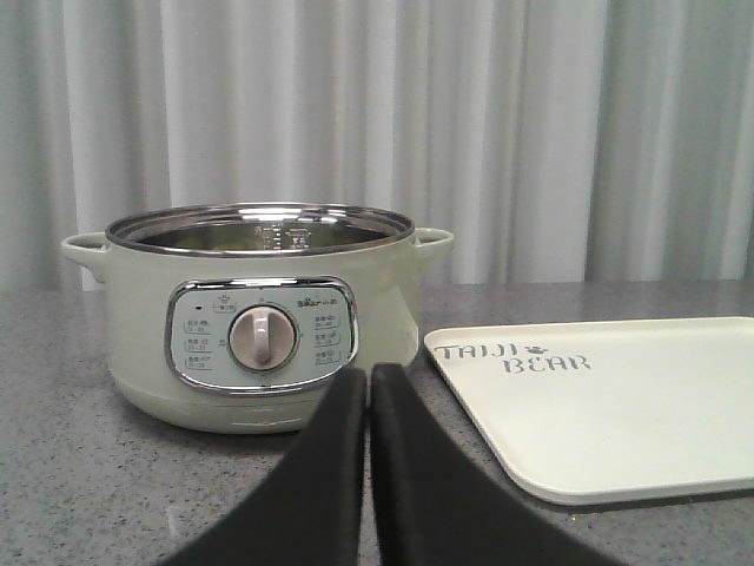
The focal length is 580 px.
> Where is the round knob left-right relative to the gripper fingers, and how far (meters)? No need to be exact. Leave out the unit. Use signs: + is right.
-0.06
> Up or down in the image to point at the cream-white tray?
down
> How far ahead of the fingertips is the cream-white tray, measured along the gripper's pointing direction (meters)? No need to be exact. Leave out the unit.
0.26
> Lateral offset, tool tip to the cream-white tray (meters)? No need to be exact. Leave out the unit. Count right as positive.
0.20
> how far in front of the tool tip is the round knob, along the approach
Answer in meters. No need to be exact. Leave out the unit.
0.20
